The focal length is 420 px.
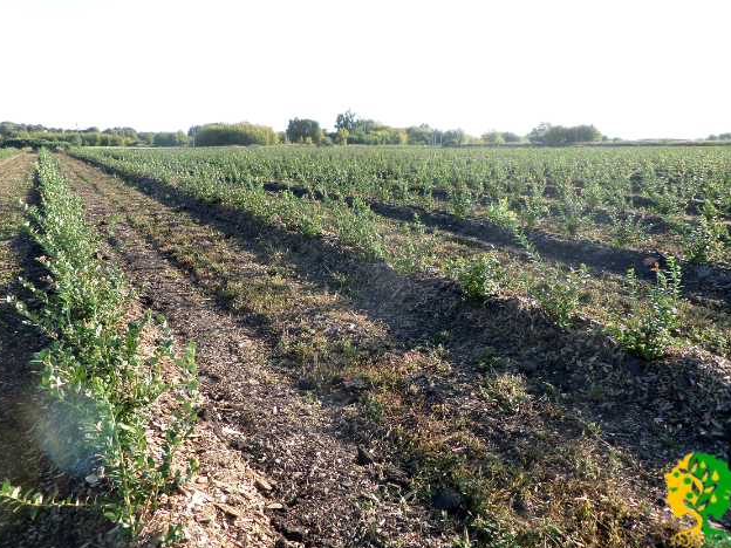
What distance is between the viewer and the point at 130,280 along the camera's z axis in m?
7.14

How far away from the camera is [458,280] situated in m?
6.23

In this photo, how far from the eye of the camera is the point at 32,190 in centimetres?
1889

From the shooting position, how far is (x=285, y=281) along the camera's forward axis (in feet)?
23.3

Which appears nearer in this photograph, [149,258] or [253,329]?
[253,329]

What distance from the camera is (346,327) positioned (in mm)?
5516

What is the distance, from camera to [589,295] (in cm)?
635

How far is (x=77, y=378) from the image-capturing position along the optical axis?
7.69ft

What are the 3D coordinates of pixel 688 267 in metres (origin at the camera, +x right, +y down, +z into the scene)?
(5.73, -0.11, 7.48)

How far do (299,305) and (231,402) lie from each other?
2.28 m

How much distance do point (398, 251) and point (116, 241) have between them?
22.2 feet

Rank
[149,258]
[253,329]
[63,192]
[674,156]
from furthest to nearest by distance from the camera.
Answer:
[674,156] → [63,192] → [149,258] → [253,329]

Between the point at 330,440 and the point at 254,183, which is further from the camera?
the point at 254,183

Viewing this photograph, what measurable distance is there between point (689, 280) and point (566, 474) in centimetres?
587

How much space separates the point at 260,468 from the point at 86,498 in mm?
1150

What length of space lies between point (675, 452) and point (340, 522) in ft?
8.69

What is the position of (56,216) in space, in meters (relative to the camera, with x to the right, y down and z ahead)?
(-4.92, -0.92, 6.66)

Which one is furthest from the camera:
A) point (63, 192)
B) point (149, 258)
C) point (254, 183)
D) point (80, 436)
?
point (254, 183)

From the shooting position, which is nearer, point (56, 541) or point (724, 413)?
point (56, 541)

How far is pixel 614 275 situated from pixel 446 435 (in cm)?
554

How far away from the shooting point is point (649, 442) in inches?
135

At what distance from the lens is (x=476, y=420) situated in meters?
3.76

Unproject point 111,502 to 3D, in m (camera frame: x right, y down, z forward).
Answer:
(-1.52, 1.38, 2.51)
